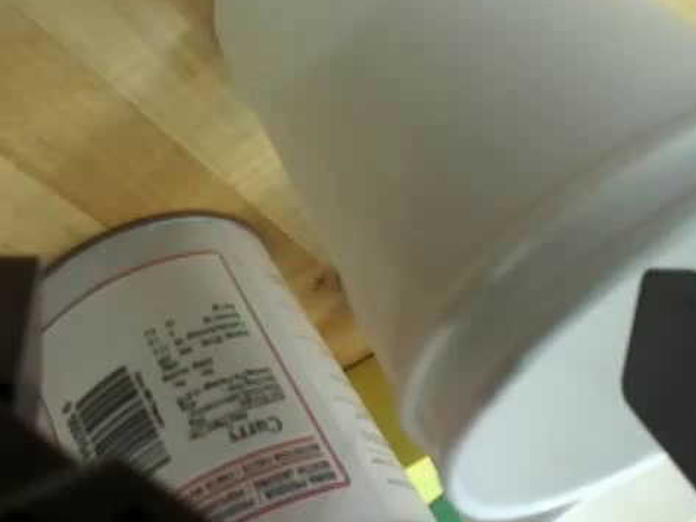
From this vantage point, how far off is the surface at (69, 349)? I need it in cm. Number only.
22.7

Work out which of the surface at (116, 410) and the surface at (398, 28) is closer to the camera.
surface at (398, 28)

which is deeper the surface at (295, 131) or the surface at (172, 181)
surface at (172, 181)

What's the camera's distance to the surface at (503, 209)? I need it in cm. Number only.
14.3

what is distance of the surface at (318, 513) to the camera
I need it in cm. Number only.
20.5

how far between the surface at (69, 349) and the surface at (398, 28)
I need it in cm. Number only.
10.7

How much distance lies between the surface at (172, 181) and the surface at (116, 410), point to point? I need it in cm. Number only.
5.2

